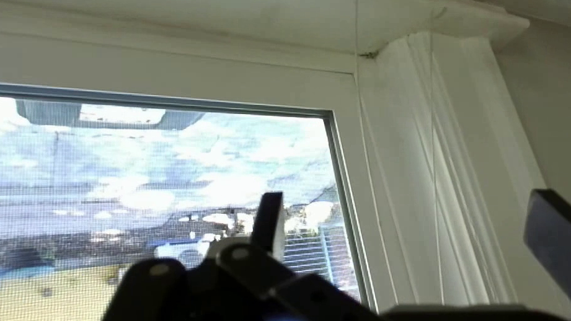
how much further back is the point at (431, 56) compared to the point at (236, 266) 0.284 meters.
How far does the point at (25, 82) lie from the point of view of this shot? 0.308 meters.
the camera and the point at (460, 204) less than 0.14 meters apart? No.
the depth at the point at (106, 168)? 0.363 meters.
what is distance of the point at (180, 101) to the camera 0.351 meters.
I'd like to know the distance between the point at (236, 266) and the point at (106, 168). 0.280 meters.
